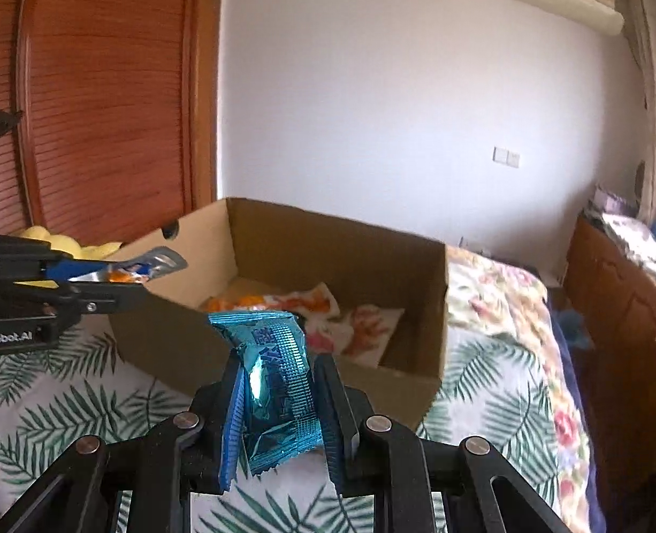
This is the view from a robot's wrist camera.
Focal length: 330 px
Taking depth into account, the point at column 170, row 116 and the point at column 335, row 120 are 1.130 meters apart.
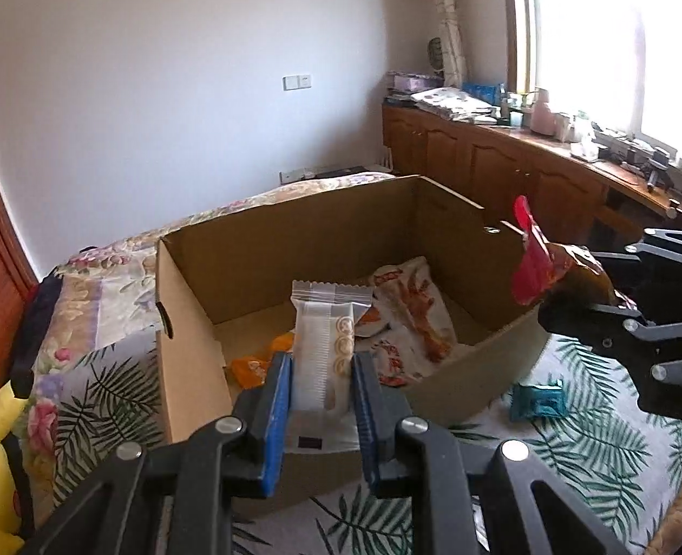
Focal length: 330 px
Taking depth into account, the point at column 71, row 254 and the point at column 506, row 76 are 2.835 meters apart.
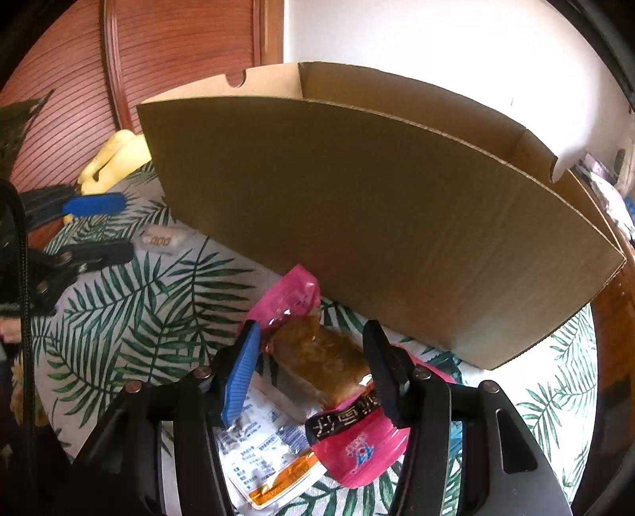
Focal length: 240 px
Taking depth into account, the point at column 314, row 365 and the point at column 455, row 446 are 0.103 meters apart.
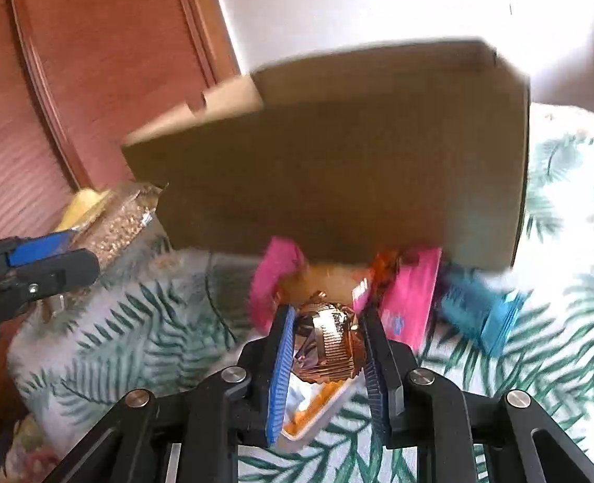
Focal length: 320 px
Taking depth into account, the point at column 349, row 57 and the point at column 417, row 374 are 0.362 meters apart.
